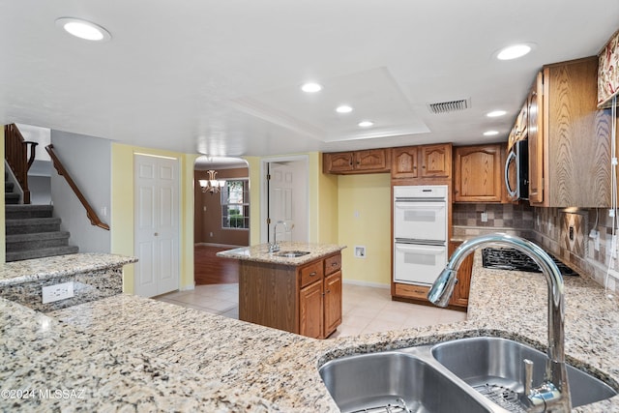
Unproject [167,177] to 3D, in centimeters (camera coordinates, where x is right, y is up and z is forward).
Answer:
(-209, 43, 474)

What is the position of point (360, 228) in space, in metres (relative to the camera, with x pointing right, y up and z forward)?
(0.83, -0.36, 5.24)

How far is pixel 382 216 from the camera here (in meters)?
5.06

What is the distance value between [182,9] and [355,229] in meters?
4.36

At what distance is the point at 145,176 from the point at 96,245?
1078 mm

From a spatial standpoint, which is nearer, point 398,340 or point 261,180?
point 398,340

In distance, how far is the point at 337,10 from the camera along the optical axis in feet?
4.14

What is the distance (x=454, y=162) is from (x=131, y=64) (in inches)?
149

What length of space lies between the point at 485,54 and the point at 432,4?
0.59m

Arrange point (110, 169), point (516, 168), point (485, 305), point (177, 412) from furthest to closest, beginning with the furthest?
point (110, 169) → point (516, 168) → point (485, 305) → point (177, 412)

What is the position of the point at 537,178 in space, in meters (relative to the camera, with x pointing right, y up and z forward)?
(1.30, 0.16, 1.84)

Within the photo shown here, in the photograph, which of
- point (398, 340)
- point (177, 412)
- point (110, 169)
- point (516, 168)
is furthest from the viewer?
point (110, 169)

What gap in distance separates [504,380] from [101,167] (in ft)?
15.1

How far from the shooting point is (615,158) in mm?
1519

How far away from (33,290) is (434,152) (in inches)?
159

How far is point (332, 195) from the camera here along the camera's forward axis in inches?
205

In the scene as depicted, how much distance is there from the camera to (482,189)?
4.11 metres

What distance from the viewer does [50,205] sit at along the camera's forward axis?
189 inches

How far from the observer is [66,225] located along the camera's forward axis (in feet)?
15.1

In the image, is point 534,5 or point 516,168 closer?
point 534,5

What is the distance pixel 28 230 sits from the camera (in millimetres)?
4406

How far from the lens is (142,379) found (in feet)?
2.01

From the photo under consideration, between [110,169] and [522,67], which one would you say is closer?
[522,67]
